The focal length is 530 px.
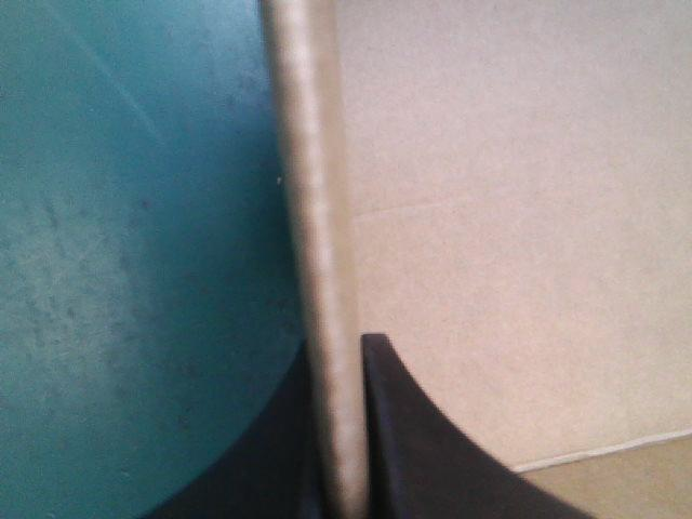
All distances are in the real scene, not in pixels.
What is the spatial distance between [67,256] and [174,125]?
0.164 ft

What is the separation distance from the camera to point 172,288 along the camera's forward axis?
16.1 cm

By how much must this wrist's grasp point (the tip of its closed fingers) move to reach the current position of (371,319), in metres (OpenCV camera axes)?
(0.008, -0.004, 0.047)

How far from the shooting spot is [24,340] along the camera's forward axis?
16.3 centimetres

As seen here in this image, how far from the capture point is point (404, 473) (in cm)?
6.7

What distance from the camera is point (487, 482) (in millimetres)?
64

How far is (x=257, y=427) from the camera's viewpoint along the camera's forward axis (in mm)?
80

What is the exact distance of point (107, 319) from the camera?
0.532 feet

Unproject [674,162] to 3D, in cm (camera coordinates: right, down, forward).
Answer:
(10.1, -2.1, 16.5)

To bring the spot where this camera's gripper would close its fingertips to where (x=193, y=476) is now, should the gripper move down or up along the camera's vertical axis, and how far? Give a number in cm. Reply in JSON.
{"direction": "down", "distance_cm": 4.9}

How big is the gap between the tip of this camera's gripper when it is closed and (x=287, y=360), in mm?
54

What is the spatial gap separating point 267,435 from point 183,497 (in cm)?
1.7

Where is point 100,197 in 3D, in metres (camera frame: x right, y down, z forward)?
(-0.069, -0.010, 0.153)

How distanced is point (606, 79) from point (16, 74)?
164mm

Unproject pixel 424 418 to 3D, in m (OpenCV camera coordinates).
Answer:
(0.012, 0.028, 0.081)

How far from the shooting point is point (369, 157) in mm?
157

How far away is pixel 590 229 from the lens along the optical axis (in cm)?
16.9

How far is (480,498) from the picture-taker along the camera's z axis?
0.198ft

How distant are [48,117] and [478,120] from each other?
0.121m

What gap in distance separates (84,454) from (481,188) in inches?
6.00

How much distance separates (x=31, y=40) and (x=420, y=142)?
0.356ft

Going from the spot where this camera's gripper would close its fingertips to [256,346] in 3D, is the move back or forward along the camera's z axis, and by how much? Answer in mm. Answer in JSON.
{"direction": "forward", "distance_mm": 48}
